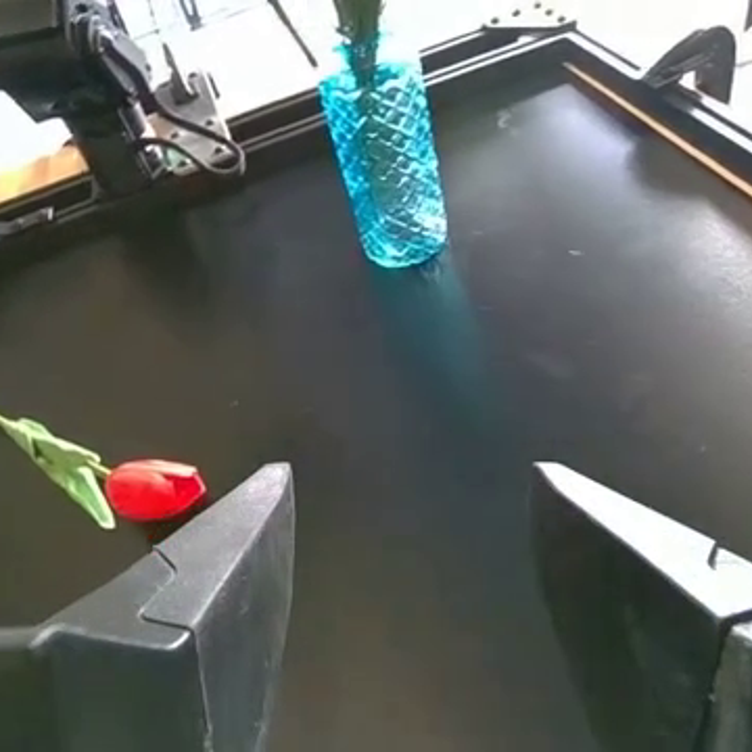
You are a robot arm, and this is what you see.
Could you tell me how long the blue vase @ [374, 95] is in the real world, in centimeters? 12 centimeters end to end.
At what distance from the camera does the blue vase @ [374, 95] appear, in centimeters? I'd say 35 centimeters.
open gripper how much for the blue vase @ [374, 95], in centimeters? Close to 6 centimeters.
